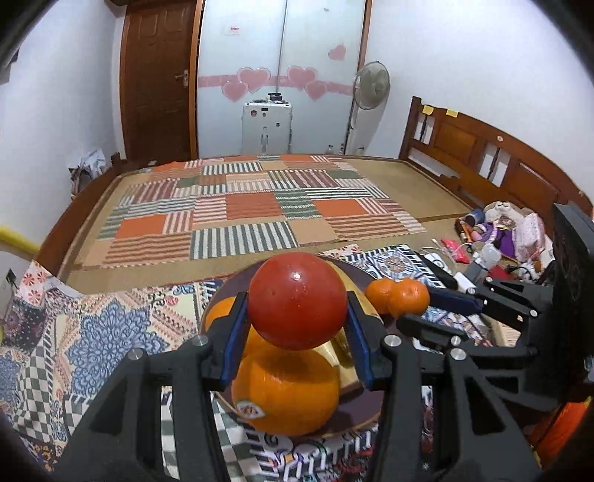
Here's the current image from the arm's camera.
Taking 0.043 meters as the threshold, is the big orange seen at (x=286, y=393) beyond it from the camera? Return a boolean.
true
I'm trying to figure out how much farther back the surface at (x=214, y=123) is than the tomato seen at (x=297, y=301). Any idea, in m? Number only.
1.58
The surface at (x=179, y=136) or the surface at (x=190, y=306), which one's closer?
surface at (x=190, y=306)
